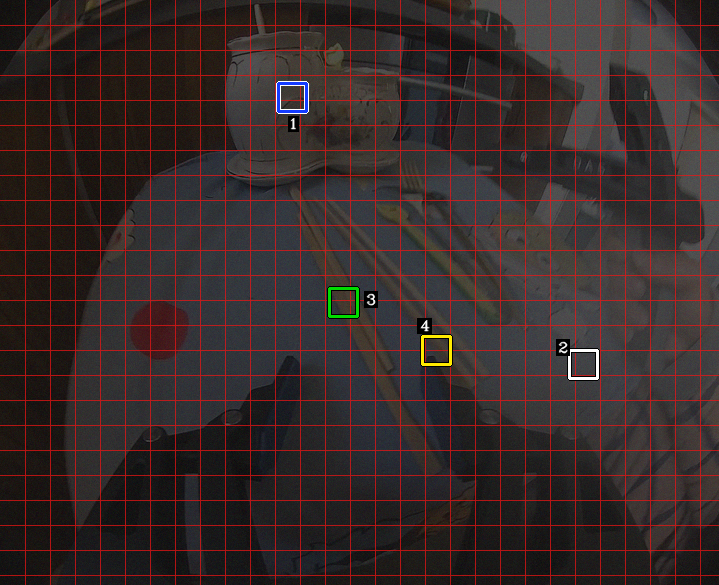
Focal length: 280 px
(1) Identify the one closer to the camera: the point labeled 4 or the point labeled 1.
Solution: The point labeled 4.
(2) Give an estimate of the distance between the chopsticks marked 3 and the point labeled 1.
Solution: 16.9 cm.
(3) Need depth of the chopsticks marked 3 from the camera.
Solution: 15.6 cm.
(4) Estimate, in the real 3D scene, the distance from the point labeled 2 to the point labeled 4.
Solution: 11.3 cm.
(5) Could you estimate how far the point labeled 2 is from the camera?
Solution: 14.1 cm.
